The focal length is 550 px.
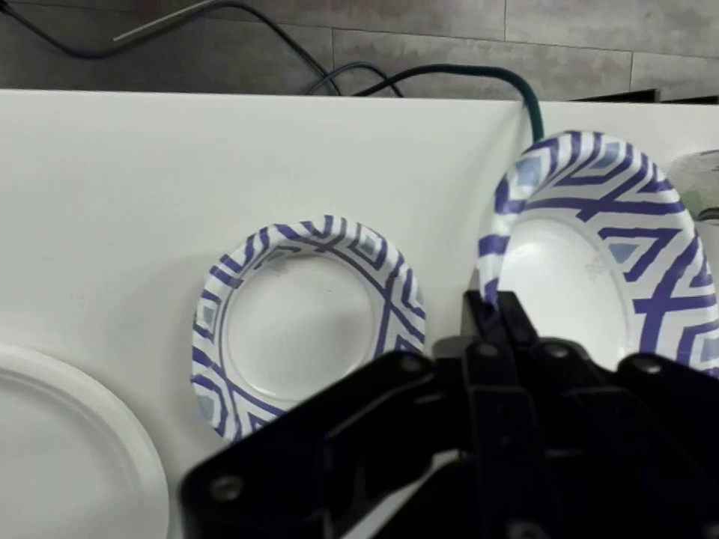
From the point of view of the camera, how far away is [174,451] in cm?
34.2

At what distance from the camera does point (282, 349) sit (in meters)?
0.355

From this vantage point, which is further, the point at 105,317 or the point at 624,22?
the point at 624,22

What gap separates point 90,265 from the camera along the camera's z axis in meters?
0.307

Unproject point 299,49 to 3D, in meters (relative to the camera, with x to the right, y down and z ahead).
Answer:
(-0.124, -0.466, 1.167)

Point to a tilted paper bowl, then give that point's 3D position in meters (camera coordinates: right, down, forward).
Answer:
(604, 259), at (0.106, -0.004, 0.232)

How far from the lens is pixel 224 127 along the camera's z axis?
322mm

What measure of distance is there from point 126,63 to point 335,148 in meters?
0.884

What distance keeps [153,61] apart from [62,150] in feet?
2.906

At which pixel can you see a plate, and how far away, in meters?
[16, 448], 0.305 meters

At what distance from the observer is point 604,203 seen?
215 mm

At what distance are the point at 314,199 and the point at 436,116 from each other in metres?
0.104

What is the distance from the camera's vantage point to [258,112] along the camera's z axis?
0.328m

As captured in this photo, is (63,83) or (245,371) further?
(63,83)

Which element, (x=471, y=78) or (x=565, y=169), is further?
(x=471, y=78)

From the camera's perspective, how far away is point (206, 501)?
0.082 m

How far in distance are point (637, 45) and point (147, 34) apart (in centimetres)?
129.2

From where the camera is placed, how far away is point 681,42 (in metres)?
1.585

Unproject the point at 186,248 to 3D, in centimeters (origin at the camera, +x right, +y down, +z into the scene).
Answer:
(-10.0, -1.2, 32.5)
